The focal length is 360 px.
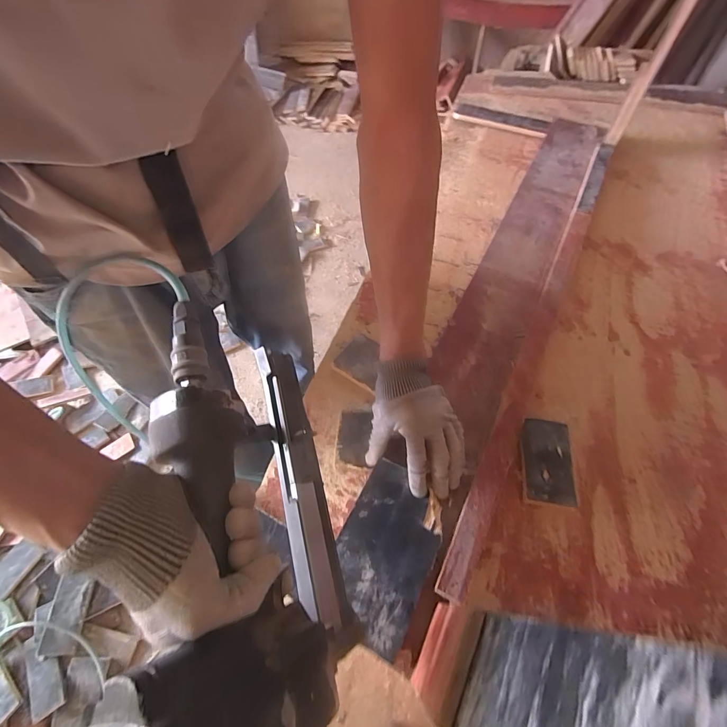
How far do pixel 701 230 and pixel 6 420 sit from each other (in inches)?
40.68

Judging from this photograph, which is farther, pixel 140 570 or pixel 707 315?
pixel 707 315

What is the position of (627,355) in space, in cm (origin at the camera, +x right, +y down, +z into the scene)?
(41.6, -1.2, 56.7)

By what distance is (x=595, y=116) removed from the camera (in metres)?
0.933

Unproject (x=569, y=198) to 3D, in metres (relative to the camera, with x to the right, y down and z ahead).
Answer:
(0.421, -0.339, 0.738)

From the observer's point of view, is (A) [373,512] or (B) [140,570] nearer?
(B) [140,570]

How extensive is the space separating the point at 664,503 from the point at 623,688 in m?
0.462

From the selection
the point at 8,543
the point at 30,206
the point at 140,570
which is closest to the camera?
the point at 140,570

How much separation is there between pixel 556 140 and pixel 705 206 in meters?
0.329

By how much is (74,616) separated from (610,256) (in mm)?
1449

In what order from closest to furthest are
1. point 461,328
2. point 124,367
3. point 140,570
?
point 140,570 → point 124,367 → point 461,328

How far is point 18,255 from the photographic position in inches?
12.78

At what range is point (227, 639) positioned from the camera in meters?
0.221

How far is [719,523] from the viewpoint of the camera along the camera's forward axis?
1.451ft

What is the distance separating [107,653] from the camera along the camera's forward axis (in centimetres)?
86.5

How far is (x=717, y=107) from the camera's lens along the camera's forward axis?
2.767 ft

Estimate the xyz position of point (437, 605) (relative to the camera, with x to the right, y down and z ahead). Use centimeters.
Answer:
(7.8, 25.6, 38.2)

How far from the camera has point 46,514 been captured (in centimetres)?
19.1

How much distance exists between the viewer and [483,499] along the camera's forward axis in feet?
1.429

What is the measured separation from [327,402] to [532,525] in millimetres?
317

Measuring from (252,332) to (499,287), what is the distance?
453mm

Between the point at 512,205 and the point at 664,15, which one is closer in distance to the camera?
the point at 512,205

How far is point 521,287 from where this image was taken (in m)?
0.619
